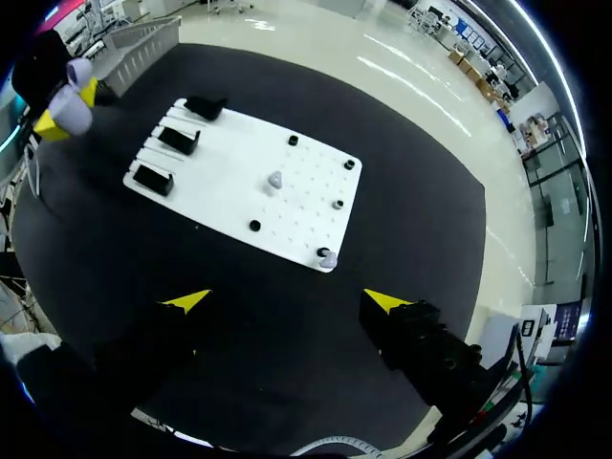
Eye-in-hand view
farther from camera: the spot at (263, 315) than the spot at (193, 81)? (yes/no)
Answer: No.
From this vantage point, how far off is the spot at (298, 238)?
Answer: I'd estimate 23 cm.
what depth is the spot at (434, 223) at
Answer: Depth: 28 cm.
